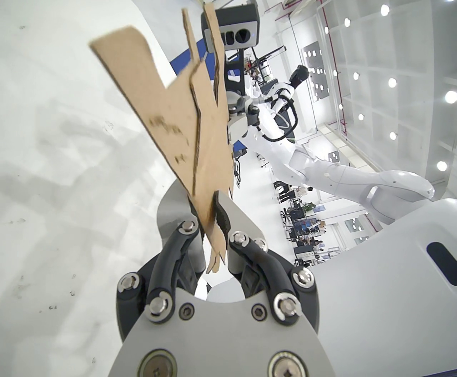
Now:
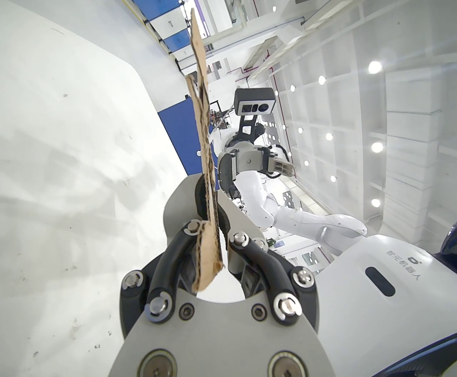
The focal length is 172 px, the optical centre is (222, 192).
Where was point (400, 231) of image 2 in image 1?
out of view
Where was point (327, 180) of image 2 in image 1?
[386, 138]
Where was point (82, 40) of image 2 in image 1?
out of view
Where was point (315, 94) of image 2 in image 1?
[376, 28]
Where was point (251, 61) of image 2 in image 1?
out of view
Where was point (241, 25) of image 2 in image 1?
out of view
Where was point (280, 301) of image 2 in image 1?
on the gripper
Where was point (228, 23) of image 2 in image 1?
out of view
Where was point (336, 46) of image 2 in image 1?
out of view
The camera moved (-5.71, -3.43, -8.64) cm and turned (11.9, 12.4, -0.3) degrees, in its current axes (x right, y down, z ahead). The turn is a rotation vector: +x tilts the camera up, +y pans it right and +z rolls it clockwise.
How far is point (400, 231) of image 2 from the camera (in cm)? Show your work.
In image 1: out of view, so can't triangulate
Depth by eye: about 427.4 cm
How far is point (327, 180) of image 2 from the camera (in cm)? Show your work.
In image 1: (386, 138)
Lens distortion: too large to triangulate
Depth by eye: about 669.6 cm
